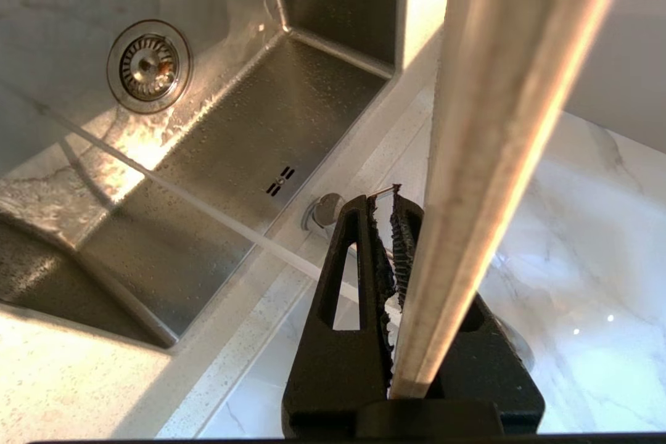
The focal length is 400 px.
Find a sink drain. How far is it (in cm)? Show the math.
Location: (149, 66)
Edges: (107, 66), (190, 66)
Size in pixels = 190 - 107 = 83 px
Actual size ≈ 10.6 cm
Depth = focal length · actual size / size in pixels = 400 · 10.6 / 83 = 51.1 cm
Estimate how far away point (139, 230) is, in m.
0.525
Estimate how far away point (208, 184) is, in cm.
55.0
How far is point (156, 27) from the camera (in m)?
0.470
